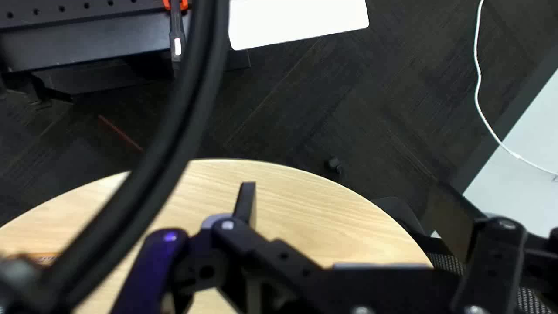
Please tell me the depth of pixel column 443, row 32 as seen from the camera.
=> Depth: 1.373 metres.
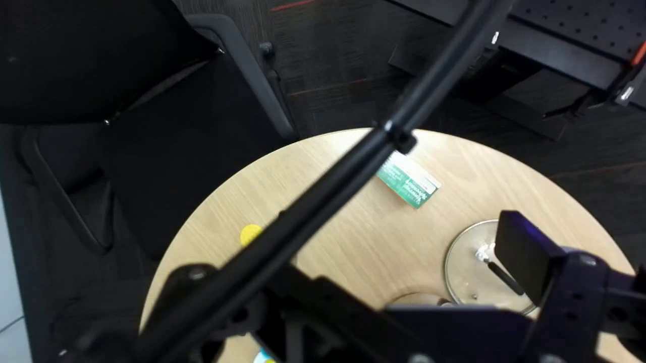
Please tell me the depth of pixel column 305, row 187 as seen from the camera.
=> Depth: 0.653 metres.
